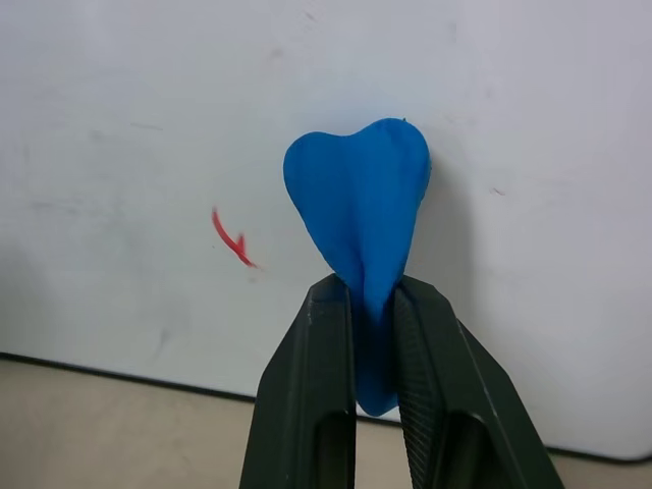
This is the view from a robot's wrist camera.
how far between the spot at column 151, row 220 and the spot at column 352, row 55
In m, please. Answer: Close to 0.085 m.
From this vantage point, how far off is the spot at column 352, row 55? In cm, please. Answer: It's 10.3 cm away.
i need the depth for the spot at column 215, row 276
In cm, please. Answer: I'd estimate 14.7 cm.
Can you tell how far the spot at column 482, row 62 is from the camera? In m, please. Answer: 0.100 m or so.
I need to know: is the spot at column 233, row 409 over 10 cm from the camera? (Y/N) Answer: Y
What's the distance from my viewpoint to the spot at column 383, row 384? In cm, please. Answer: About 8.7 cm.
